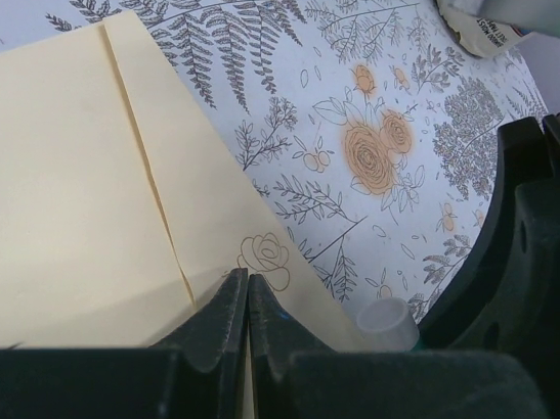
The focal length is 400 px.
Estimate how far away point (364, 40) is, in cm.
26.0
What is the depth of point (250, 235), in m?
0.164
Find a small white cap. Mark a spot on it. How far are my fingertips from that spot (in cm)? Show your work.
Where the fingertips would meet: at (247, 282), depth ≈ 14.9 cm
Small white cap: at (387, 324), depth ≈ 14.2 cm
Ahead = object depth − fingertip depth = 14.2 − 14.9 = -0.7 cm
Right of the fingertips ≈ 5.0 cm
Down from the fingertips ≈ 1.4 cm
Total distance = √(ahead² + right² + down²) = √((-0.7)² + 5.0² + 1.4²) = 5.2 cm
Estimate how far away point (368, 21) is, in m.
0.270
